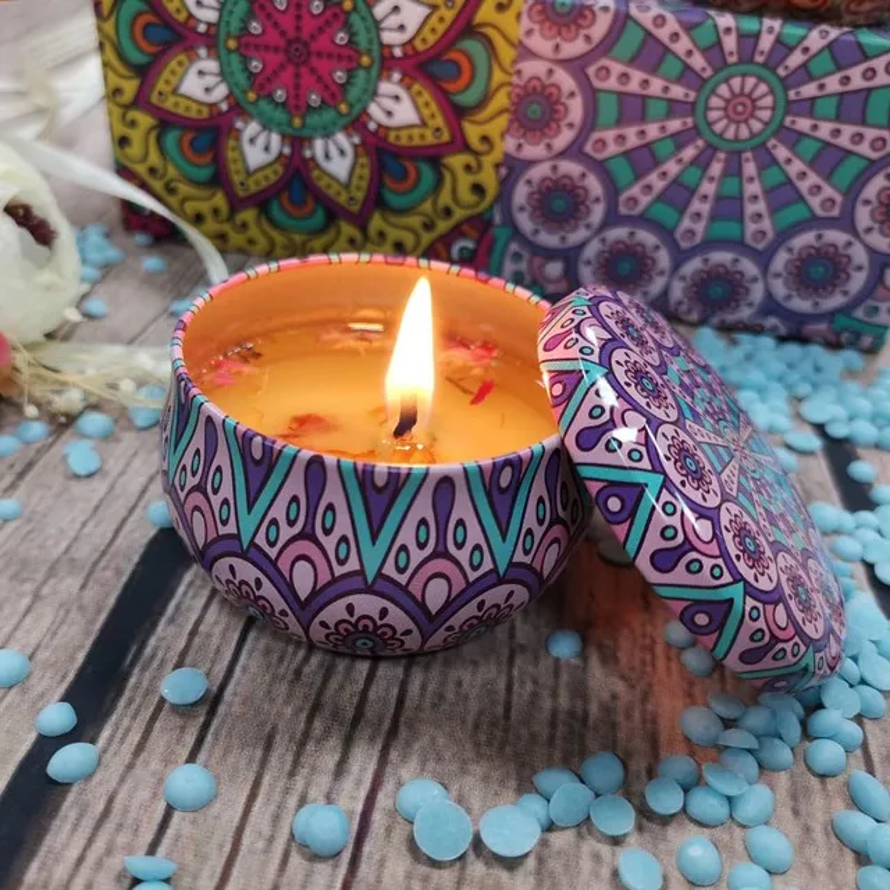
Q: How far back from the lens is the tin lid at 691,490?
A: About 230 mm.
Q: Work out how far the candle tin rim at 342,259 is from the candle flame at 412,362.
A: About 34 mm.
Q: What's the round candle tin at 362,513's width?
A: About 60 mm.
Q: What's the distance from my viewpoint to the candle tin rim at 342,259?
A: About 278 mm.
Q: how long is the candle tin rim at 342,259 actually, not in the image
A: About 61 mm.
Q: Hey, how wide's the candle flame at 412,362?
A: About 7 mm.
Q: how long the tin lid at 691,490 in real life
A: About 67 mm.
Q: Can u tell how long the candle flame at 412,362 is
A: About 25 mm.
